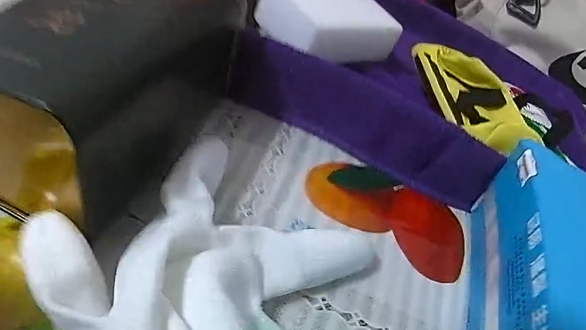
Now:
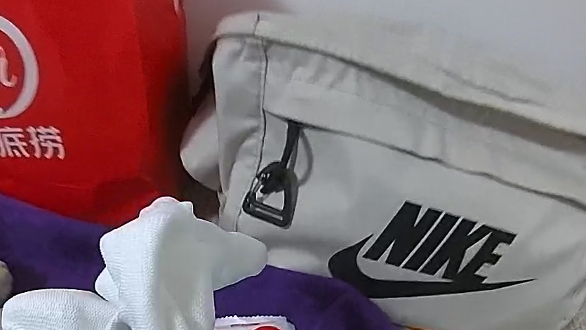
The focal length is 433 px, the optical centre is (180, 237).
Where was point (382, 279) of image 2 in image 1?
[584, 86]
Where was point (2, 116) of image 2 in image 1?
out of view
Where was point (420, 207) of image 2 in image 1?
out of view
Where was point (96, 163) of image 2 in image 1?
out of view
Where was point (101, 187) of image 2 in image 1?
out of view
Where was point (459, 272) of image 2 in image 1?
out of view
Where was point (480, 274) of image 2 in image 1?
out of view
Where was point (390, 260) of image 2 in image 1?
out of view
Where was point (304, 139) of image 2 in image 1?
out of view
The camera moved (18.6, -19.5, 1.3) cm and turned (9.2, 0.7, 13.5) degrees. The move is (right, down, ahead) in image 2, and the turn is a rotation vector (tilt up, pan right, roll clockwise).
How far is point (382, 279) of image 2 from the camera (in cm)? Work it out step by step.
Match in image 1: (584, 86)
Lens distortion: too large to triangulate
Estimated depth ~ 24.6 cm
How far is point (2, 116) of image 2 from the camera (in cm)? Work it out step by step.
Match in image 1: out of view, so can't triangulate
Estimated depth ~ 29.4 cm
